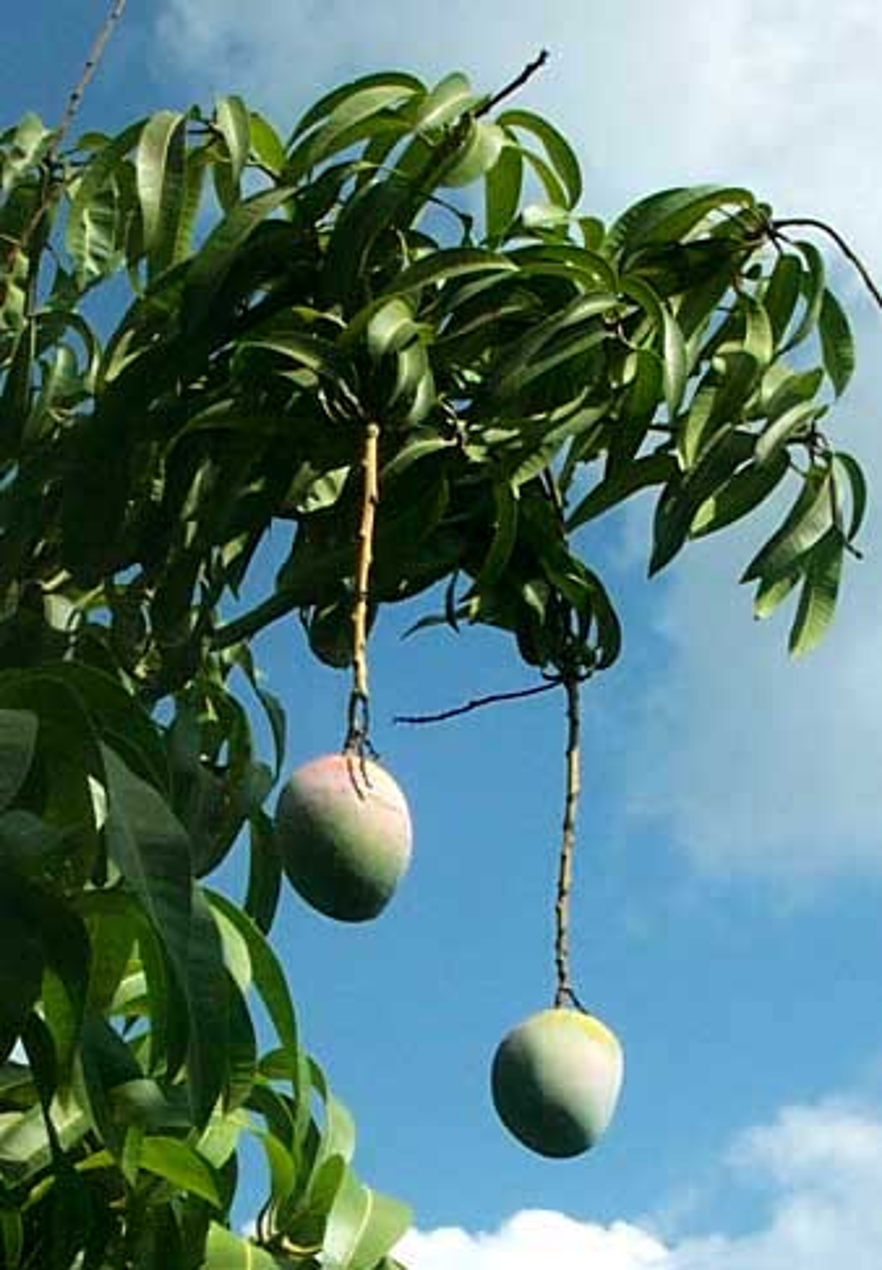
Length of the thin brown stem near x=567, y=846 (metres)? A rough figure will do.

0.22 m.

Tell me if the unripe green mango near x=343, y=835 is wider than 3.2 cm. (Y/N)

Y.

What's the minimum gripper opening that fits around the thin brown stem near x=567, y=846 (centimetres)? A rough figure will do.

1 cm.

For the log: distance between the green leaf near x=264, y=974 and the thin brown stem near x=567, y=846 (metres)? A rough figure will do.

0.24 m.

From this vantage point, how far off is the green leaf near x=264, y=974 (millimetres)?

2466 mm.

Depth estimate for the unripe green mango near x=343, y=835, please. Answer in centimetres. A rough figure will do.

225 cm.

